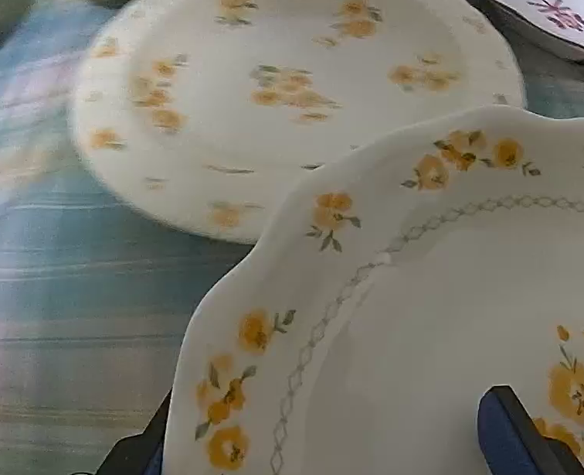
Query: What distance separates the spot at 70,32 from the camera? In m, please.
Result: 0.274
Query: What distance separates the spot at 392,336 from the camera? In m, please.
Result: 0.118
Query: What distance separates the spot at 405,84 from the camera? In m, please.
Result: 0.219
